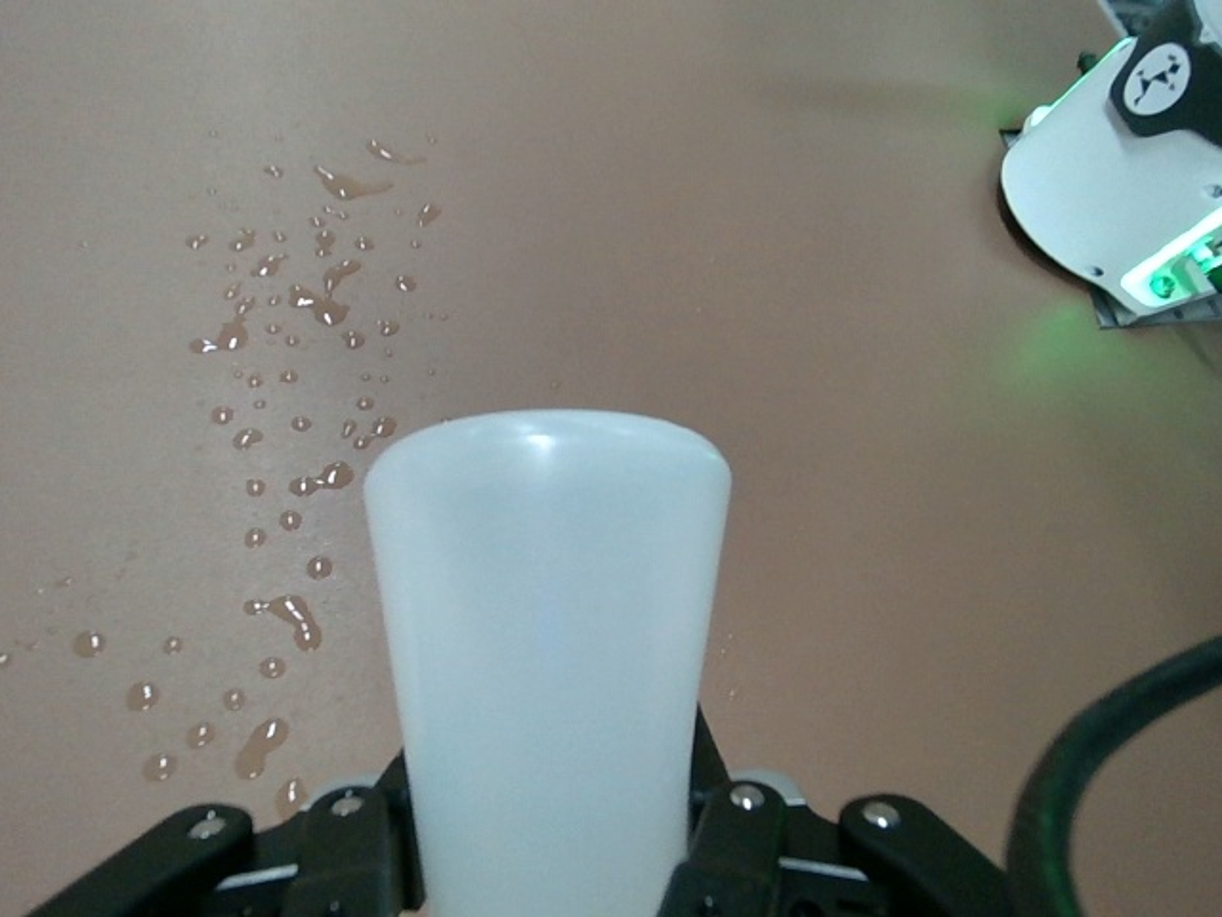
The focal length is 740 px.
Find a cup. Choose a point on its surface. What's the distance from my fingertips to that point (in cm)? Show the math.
Where the fingertips would meet: at (566, 730), depth: about 16.4 cm
Cup: at (548, 539), depth: about 11.4 cm
Forward = object depth - fingertip depth = 11.4 - 16.4 = -5.0 cm
Right of the fingertips: about 0.1 cm
Down from the fingertips: about -4.8 cm
Distance = sqrt(forward^2 + right^2 + down^2) = sqrt((-5.0)^2 + 0.1^2 + (-4.8)^2) = 6.9 cm
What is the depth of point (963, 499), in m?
0.43
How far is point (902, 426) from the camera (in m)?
0.44
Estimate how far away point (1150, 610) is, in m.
0.43
